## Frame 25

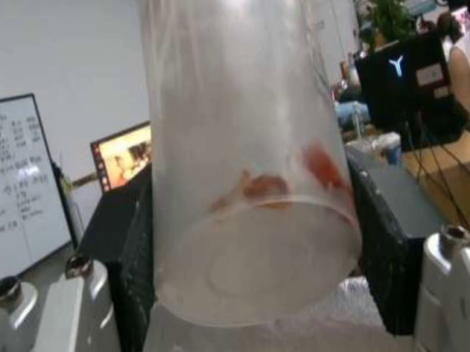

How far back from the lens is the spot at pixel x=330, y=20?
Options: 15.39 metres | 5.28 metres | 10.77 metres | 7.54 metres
5.28 metres

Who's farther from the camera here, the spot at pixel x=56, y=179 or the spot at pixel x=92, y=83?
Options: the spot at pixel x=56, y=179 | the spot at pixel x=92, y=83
the spot at pixel x=92, y=83

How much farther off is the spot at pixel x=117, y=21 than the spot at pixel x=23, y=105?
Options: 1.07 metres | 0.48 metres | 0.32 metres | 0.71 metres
1.07 metres

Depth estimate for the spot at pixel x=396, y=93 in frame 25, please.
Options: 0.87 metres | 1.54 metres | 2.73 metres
1.54 metres

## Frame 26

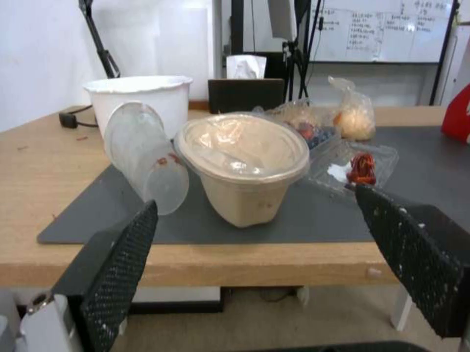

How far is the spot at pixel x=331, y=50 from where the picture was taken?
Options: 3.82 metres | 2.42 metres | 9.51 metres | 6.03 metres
2.42 metres

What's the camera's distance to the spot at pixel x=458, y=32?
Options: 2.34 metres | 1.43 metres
2.34 metres

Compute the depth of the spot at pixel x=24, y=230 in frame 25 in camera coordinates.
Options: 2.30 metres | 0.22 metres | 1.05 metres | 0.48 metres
2.30 metres

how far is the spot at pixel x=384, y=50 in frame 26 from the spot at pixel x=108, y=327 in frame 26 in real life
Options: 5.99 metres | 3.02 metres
3.02 metres

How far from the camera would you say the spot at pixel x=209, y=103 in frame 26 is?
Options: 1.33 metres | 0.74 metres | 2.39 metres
0.74 metres

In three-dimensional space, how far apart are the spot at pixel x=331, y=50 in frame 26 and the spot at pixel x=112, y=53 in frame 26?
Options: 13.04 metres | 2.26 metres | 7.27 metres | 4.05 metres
2.26 metres

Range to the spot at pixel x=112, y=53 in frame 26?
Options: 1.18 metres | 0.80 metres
0.80 metres

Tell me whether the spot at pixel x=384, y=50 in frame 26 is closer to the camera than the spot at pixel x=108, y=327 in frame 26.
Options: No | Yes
No

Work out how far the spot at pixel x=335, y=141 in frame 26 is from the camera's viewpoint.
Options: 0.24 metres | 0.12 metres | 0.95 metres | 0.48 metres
0.48 metres

